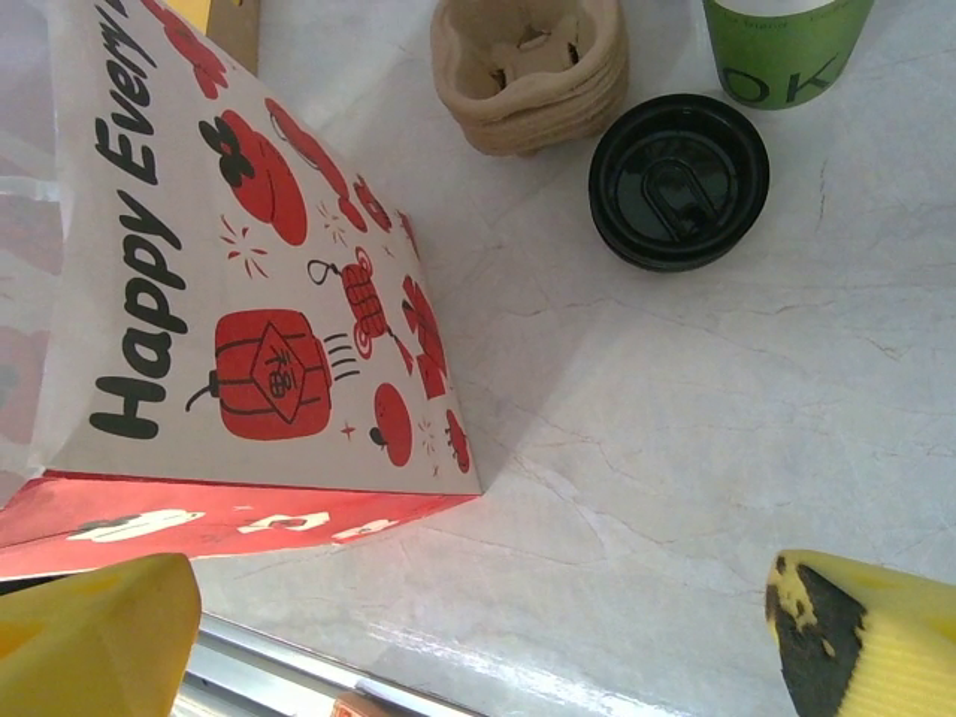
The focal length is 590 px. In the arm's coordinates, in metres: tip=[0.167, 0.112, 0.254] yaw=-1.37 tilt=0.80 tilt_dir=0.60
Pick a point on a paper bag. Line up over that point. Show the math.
Paper bag: at (247, 396)
Spot straight below the gripper: (651, 536)
Gap right in the image ≈ -0.092 m
Gap up in the image ≈ 0.046 m
Image right, in the arm's axes = (cos(yaw), sin(yaw)) = (cos(-1.37), sin(-1.37)) = (0.199, -0.980)
Image up, in the arm's axes = (-sin(yaw), cos(yaw)) = (0.980, 0.199)
Move = gap right × image right + gap up × image up = -0.092 × (0.199, -0.980) + 0.046 × (0.980, 0.199) = (0.027, 0.099) m
Target = tip + move = (0.167, 0.112) + (0.027, 0.099) = (0.194, 0.211) m
Length of the move = √(0.027² + 0.099²) = 0.103 m
Lined up to begin with (within 0.02 m)? 0.103 ≥ 0.02, so no
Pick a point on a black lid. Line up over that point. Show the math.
Black lid: at (678, 185)
Spot straight below the gripper: (651, 536)
Gap right in the image ≈ 0.035 m
Gap up in the image ≈ 0.186 m
Image right, in the arm's axes = (cos(yaw), sin(yaw)) = (cos(-1.37), sin(-1.37)) = (0.199, -0.980)
Image up, in the arm's axes = (-sin(yaw), cos(yaw)) = (0.980, 0.199)
Move = gap right × image right + gap up × image up = 0.035 × (0.199, -0.980) + 0.186 × (0.980, 0.199) = (0.189, 0.003) m
Target = tip + move = (0.167, 0.112) + (0.189, 0.003) = (0.356, 0.115) m
Length of the move = √(0.189² + 0.003²) = 0.189 m
Lined up to begin with (within 0.02 m)? 0.189 ≥ 0.02, so no
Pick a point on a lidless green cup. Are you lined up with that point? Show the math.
Lidless green cup: at (781, 51)
Spot straight below the gripper: (651, 536)
Gap right in the image ≈ 0.087 m
Gap up in the image ≈ 0.220 m
Image right, in the arm's axes = (cos(yaw), sin(yaw)) = (cos(-1.37), sin(-1.37)) = (0.199, -0.980)
Image up, in the arm's axes = (-sin(yaw), cos(yaw)) = (0.980, 0.199)
Move = gap right × image right + gap up × image up = 0.087 × (0.199, -0.980) + 0.220 × (0.980, 0.199) = (0.233, -0.041) m
Target = tip + move = (0.167, 0.112) + (0.233, -0.041) = (0.400, 0.071) m
Length of the move = √(0.233² + (-0.041)²) = 0.237 m
Lined up (within 0.02 m)? 0.237 ≥ 0.02, so no
